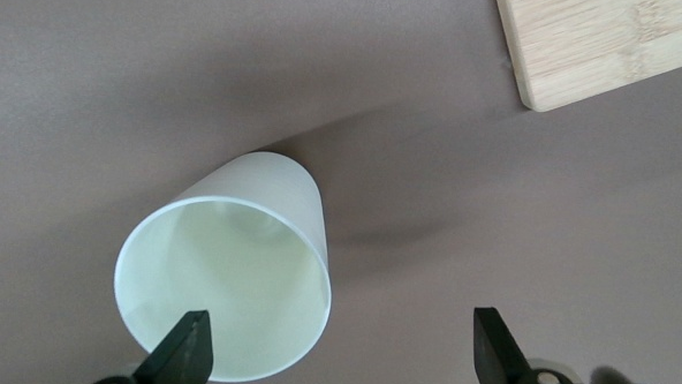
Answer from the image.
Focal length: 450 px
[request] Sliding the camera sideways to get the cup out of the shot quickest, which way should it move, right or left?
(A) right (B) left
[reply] (A)
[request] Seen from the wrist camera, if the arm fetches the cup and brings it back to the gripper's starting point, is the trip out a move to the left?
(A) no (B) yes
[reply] (B)
